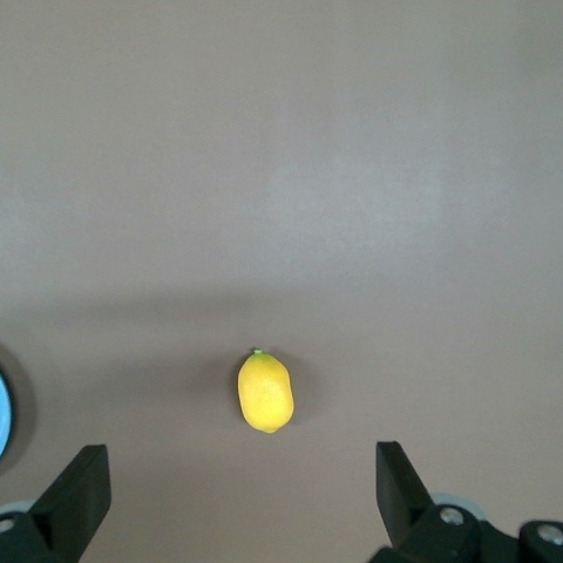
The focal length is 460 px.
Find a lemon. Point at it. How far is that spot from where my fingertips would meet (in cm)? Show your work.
Where the fingertips would meet: pixel (243, 448), depth ≈ 16.4 cm
Lemon: pixel (266, 401), depth ≈ 48.0 cm
Ahead = object depth − fingertip depth = 48.0 − 16.4 = 31.6 cm
Right of the fingertips ≈ 0.3 cm
Down from the fingertips ≈ 6.5 cm
Straight-line distance = √(ahead² + right² + down²) = √(31.6² + 0.3² + 6.5²) = 32.3 cm
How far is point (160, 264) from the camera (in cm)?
53.4
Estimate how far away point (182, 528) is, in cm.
55.5
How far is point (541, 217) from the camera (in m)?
0.523
